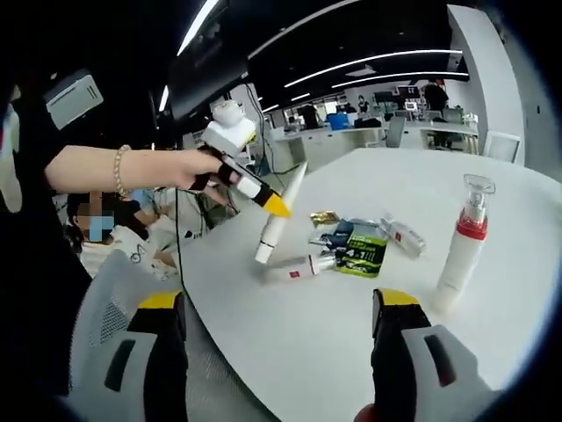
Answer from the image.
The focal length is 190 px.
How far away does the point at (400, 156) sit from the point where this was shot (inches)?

29.2 in

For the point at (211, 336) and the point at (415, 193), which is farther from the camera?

The point at (415, 193)

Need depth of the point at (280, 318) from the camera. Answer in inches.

9.3 in

